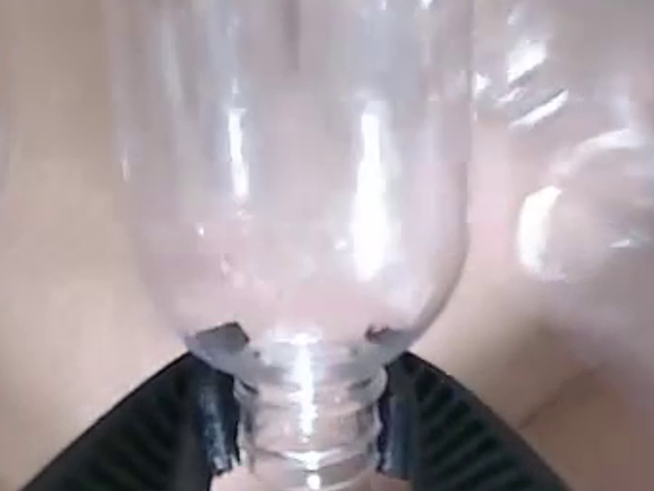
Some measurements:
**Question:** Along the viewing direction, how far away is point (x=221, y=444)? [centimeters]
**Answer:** Around 11.8 centimeters.

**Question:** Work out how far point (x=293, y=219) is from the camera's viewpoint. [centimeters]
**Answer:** Roughly 11.3 centimeters from the viewpoint.

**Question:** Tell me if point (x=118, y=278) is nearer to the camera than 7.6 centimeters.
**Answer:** nope

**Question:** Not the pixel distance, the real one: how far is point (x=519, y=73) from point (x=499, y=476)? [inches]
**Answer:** Straight line: 2.8 inches.

